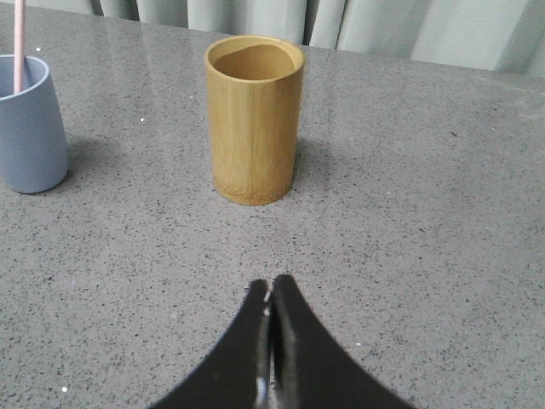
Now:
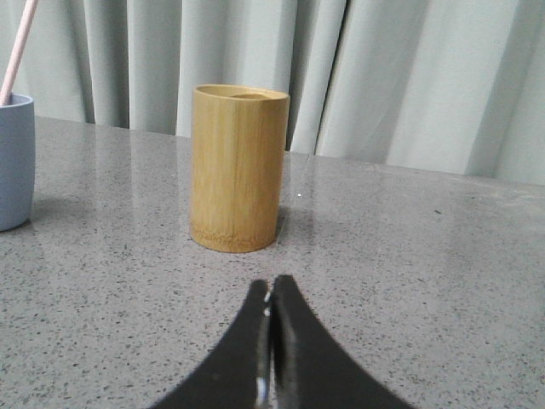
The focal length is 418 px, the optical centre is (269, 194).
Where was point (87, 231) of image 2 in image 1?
[122, 184]
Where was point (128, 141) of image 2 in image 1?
[141, 43]
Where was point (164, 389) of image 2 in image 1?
[205, 355]
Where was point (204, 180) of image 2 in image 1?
[223, 149]
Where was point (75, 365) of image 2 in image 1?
[136, 335]
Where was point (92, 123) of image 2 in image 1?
[100, 15]
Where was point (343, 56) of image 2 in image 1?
out of view
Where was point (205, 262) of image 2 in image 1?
[229, 219]
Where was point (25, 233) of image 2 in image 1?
[68, 189]
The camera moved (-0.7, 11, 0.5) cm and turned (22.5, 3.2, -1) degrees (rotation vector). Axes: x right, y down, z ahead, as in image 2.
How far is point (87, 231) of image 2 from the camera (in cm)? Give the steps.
In image 1: (122, 184)
Lens distortion: small
Corrected for the turn = (122, 184) rotated by (-22.5, -3.2, 1) degrees = (82, 354)
Parallax in y = 354 - 231 = 123 px
Pixels from centre = 354 - 194 = 160 px
Depth = (focal length * move down - pixels from centre * move ahead) / parallax = (418 * 11 - 160 * 0.5) / 123 = (4598 - 80) / 123 = 4518 / 123 = 36.7 cm
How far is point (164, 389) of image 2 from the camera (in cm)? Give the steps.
In image 1: (205, 355)
Lens distortion: small
Corrected for the turn = (205, 355) rotated by (-22.5, -3.2, 1) degrees = (153, 594)
Parallax in y = 594 - 389 = 205 px
Pixels from centre = 594 - 194 = 400 px
Depth = (focal length * move down - pixels from centre * move ahead) / parallax = (418 * 11 - 400 * 0.5) / 205 = (4598 - 200) / 205 = 4398 / 205 = 21.5 cm
